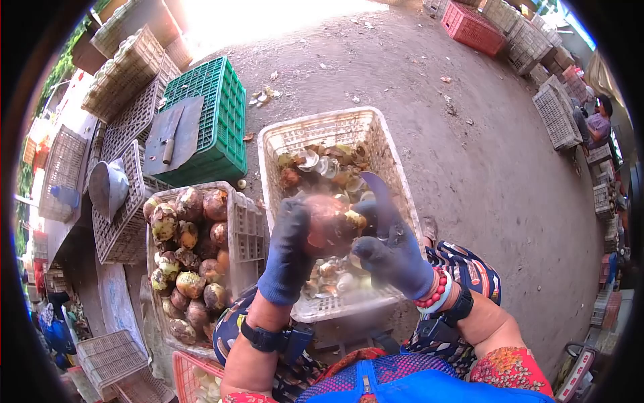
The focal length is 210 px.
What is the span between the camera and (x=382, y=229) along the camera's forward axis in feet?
0.826

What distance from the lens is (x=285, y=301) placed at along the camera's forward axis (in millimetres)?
266

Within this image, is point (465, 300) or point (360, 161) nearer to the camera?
point (465, 300)

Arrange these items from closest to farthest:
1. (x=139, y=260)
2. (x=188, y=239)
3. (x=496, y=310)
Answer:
1. (x=496, y=310)
2. (x=188, y=239)
3. (x=139, y=260)

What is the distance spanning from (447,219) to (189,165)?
1.017 metres

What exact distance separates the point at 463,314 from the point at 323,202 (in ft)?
0.861

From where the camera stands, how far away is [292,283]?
10.54 inches

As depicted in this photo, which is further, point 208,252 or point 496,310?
point 208,252

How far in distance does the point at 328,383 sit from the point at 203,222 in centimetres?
49.5

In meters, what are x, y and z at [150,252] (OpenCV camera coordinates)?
(-0.590, 0.123, 0.484)

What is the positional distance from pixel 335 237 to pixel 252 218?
1.629ft

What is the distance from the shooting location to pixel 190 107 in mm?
566

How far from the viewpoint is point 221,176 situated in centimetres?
73.5

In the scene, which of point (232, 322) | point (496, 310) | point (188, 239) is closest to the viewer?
point (496, 310)

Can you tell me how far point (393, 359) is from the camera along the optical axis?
0.876 feet

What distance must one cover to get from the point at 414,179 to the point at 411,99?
45.5 centimetres

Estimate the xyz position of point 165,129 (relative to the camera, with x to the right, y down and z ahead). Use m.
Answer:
(-0.616, -0.325, 0.546)

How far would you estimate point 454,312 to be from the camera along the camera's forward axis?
0.234 m

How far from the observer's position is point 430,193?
0.792m

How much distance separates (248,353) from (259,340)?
0.031 m

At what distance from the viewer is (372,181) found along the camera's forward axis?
226 mm

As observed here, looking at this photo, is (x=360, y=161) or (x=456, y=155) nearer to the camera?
(x=360, y=161)

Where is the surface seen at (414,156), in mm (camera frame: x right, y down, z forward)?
(375, -255, 823)
